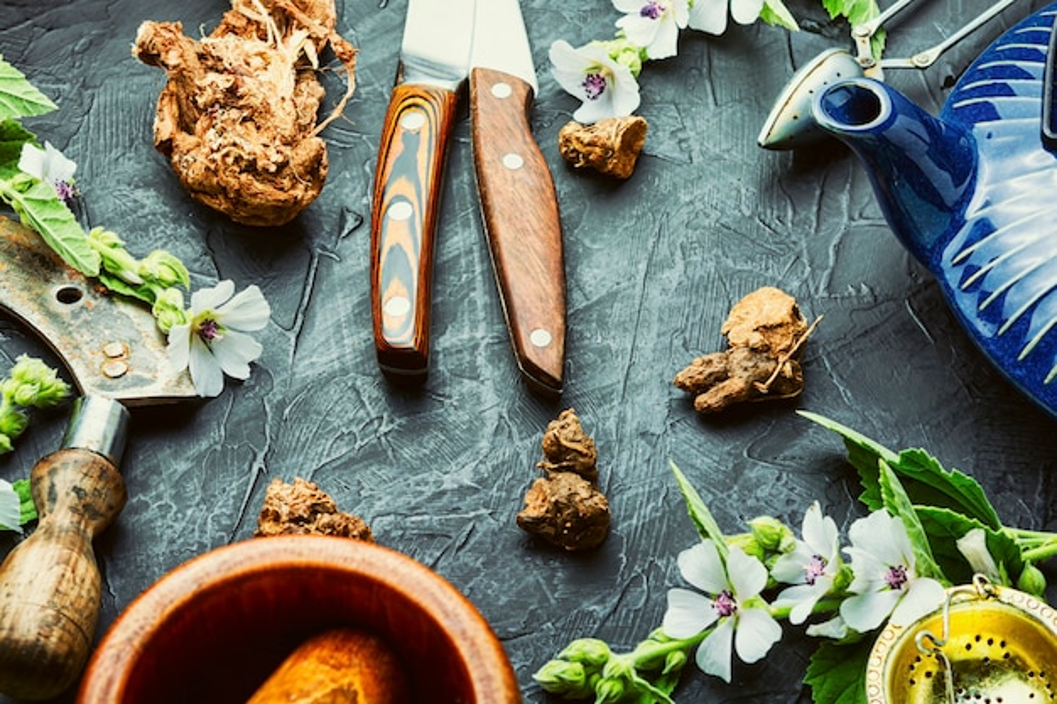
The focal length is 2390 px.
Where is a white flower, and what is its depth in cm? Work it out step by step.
Pixel: (721, 608)
Endpoints: (703, 542), (730, 679)
Size in the image = sqrt((730 - 703)**2 + (679 - 542)**2) = 140 px
True size ~ 4.2 cm
Depth = focal length * true size / size in the image = 2390 * 4.2 / 140 = 71.7 cm
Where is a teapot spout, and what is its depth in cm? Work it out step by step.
Pixel: (904, 159)
Endpoints: (845, 81), (954, 227)
Size in the image = sqrt((954 - 845)**2 + (227 - 81)**2) = 182 px
True size ~ 5.7 cm
Depth = focal length * true size / size in the image = 2390 * 5.7 / 182 = 74.9 cm
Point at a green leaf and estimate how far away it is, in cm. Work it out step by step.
Pixel: (912, 476)
Endpoints: (799, 412), (1000, 522)
Size in the image = sqrt((1000 - 799)**2 + (522 - 412)**2) = 229 px
True size ~ 7.0 cm
Depth = focal length * true size / size in the image = 2390 * 7.0 / 229 = 73.1 cm
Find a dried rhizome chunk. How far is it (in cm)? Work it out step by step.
Pixel: (566, 490)
Endpoints: (566, 411), (568, 549)
Size in the image = sqrt((568 - 566)**2 + (549 - 411)**2) = 138 px
True size ~ 4.3 cm
Depth = focal length * true size / size in the image = 2390 * 4.3 / 138 = 74.5 cm
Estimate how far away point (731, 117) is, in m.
0.849
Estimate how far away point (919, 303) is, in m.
0.800
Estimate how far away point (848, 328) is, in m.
0.794
